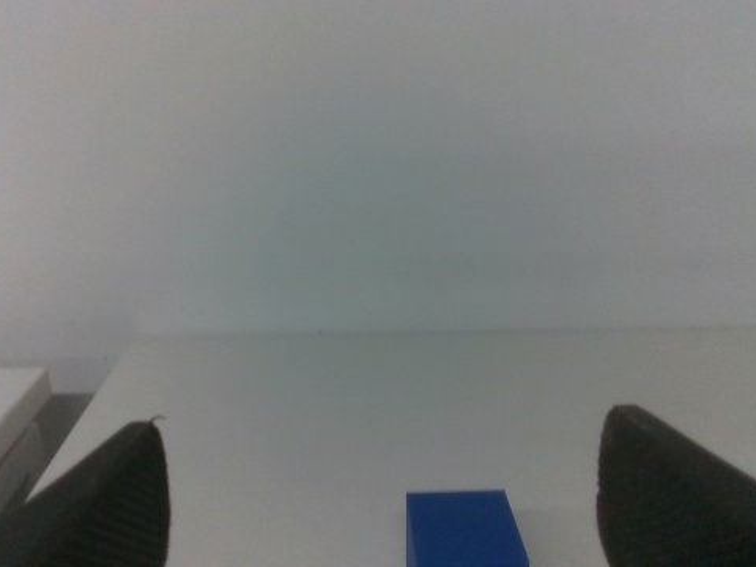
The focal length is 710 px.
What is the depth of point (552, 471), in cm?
46.2
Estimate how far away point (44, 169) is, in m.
0.60
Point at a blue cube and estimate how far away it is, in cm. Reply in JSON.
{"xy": [466, 529], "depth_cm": 33.9}
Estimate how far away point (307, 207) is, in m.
0.61
